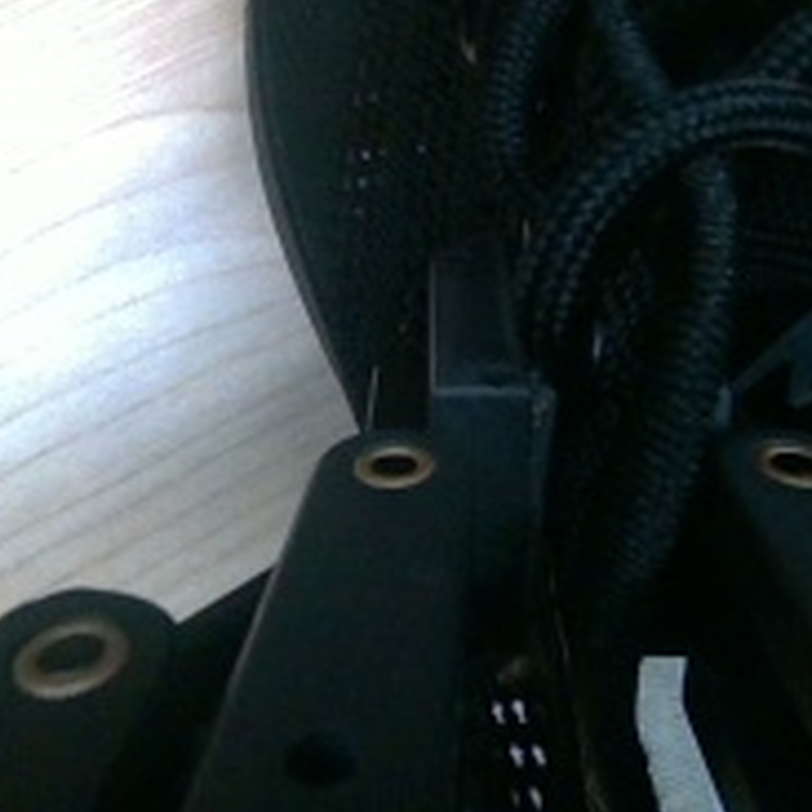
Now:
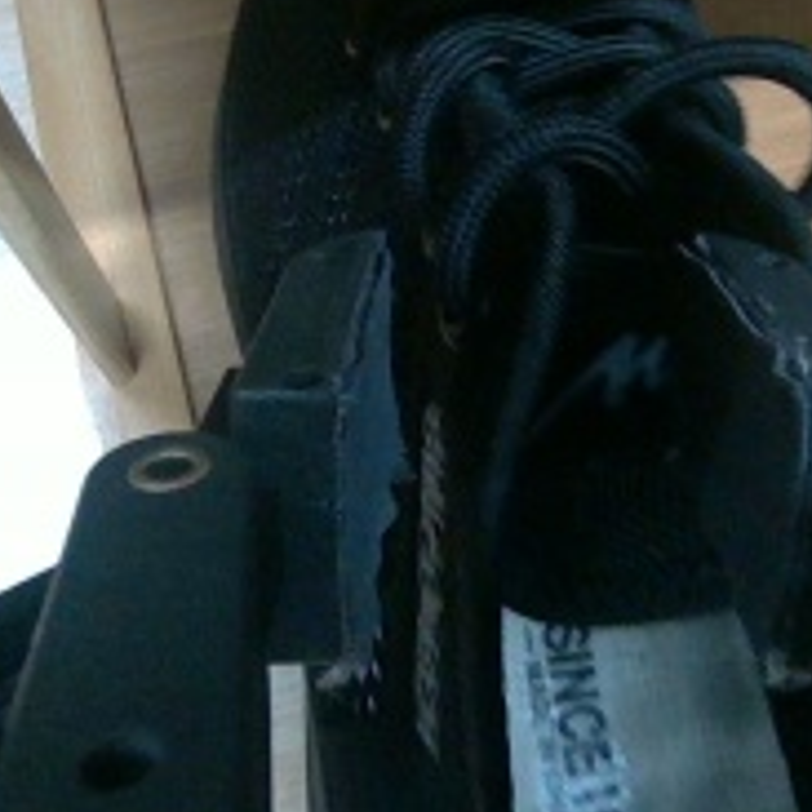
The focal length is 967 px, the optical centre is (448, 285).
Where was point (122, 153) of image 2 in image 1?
out of view
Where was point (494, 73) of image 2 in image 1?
moved
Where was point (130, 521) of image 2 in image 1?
on the gripper
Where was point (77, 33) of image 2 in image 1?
out of view
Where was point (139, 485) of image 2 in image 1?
on the gripper
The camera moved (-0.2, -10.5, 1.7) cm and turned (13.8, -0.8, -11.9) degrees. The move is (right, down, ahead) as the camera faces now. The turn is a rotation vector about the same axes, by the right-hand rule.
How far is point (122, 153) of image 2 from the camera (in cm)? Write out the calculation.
In image 1: out of view, so can't triangulate
Estimated depth ≈ 22.4 cm
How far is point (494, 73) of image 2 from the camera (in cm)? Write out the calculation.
In image 1: it moved, so can't triangulate
Estimated depth ≈ 12.4 cm
